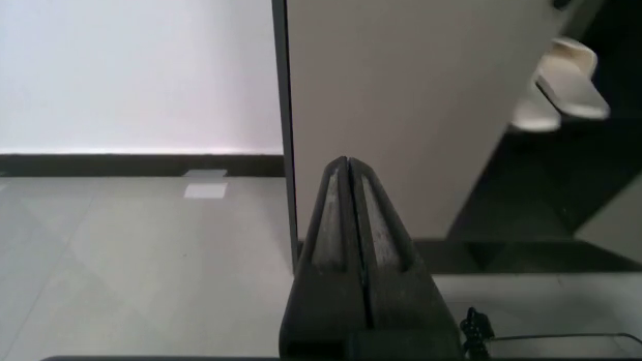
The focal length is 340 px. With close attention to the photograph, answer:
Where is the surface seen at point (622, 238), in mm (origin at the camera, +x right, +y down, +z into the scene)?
(351, 67, 389)

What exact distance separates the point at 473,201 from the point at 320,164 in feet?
0.815

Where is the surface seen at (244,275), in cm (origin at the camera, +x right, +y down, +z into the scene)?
(-10.8, 13.5, 48.0)

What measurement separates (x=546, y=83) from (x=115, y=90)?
536 millimetres

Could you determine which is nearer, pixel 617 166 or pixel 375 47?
pixel 375 47

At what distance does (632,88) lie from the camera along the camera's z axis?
13.83 inches

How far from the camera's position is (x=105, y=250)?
49.5 cm

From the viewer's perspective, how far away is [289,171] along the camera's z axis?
0.303 metres

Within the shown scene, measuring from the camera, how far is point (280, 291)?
1.534ft

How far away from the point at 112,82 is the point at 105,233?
22.6cm

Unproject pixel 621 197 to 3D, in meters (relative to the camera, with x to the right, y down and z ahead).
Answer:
(0.321, 0.018, 0.358)

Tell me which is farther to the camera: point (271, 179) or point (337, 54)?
point (271, 179)

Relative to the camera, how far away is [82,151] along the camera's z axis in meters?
0.547

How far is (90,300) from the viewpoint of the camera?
447 mm

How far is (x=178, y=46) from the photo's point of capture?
426 millimetres

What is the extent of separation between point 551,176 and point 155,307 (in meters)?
0.567

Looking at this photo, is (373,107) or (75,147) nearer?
(373,107)

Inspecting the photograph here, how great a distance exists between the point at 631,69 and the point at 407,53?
0.991ft

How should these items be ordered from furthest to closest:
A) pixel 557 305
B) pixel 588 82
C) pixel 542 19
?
pixel 557 305 > pixel 588 82 > pixel 542 19

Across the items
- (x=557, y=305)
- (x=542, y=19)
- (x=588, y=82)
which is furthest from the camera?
(x=557, y=305)

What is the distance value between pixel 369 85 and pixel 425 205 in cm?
16.3

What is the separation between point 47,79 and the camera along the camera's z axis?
45.4 centimetres

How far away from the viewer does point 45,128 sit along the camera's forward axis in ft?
1.686
